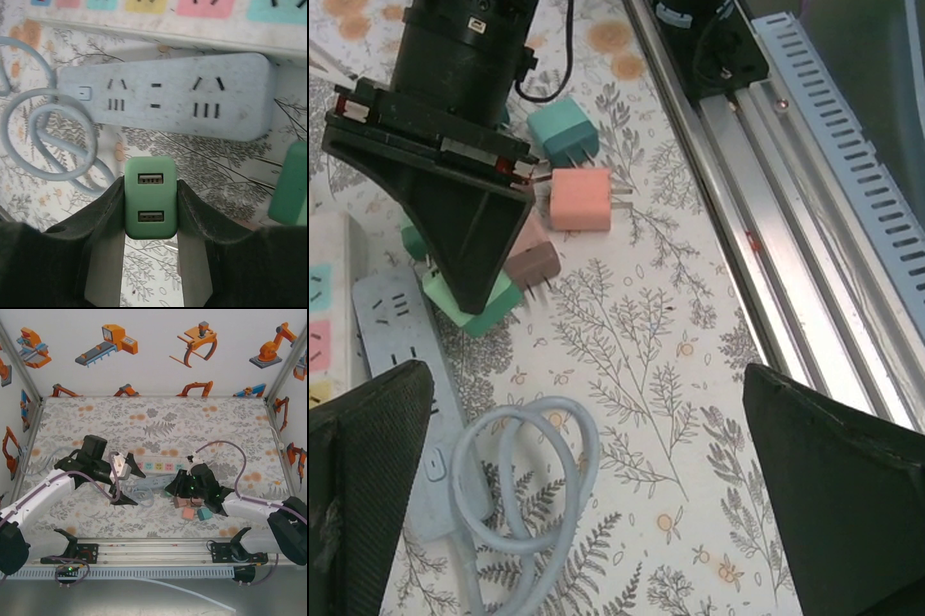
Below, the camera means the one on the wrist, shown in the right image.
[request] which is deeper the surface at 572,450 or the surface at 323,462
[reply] the surface at 572,450
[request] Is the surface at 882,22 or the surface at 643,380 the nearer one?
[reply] Should be the surface at 643,380.
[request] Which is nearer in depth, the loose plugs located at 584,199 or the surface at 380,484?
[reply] The surface at 380,484 is closer.
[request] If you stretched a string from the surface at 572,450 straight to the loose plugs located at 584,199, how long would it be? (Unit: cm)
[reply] 16.8 cm
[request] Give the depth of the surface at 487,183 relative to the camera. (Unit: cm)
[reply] About 24.1 cm from the camera.
